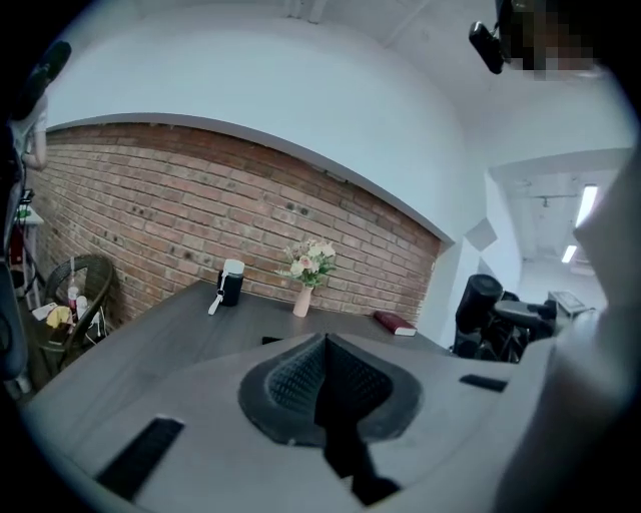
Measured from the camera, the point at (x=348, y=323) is 68.0 cm away.
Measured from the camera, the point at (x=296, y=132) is 52.6 cm away.
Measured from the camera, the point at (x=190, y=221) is 54.8 cm away.
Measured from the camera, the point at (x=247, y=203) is 62.6 cm away.
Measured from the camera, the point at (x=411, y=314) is 101.3 cm away.
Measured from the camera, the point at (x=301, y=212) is 70.6 cm away.
